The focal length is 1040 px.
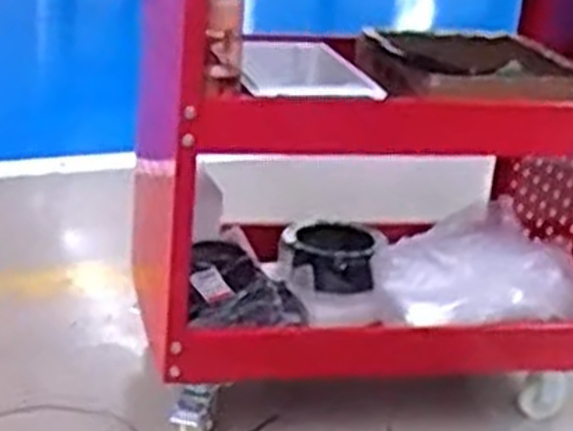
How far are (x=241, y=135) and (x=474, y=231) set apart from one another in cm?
50.2

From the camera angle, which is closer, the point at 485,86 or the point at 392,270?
the point at 485,86

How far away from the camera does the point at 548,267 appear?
159.2 cm

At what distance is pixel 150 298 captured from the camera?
6.071 ft

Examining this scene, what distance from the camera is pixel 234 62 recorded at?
1.437m

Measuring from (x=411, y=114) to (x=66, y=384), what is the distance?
0.781m

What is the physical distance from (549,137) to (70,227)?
120.0 cm

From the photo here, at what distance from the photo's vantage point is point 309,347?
61.76 inches

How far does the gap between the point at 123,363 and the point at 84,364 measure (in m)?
0.073

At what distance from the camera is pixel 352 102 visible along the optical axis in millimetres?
1467

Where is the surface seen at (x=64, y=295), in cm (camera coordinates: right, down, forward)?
(-41.8, 15.2, 194.5)

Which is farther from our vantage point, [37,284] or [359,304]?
[37,284]

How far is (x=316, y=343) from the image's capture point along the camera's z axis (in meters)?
1.576

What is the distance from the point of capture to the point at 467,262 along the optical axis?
1681mm

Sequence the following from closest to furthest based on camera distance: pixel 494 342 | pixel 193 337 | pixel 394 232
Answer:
pixel 193 337 < pixel 494 342 < pixel 394 232

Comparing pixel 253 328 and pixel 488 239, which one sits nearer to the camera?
pixel 253 328

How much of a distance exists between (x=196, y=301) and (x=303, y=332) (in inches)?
6.48

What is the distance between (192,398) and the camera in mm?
1505

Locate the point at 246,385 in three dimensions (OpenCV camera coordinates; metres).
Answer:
(-0.063, 0.261, 1.616)

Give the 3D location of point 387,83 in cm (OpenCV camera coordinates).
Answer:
(17.1, -22.5, 178.8)

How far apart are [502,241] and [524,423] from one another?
0.302 m

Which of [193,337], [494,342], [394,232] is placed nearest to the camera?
[193,337]

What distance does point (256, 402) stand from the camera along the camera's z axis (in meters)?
1.623
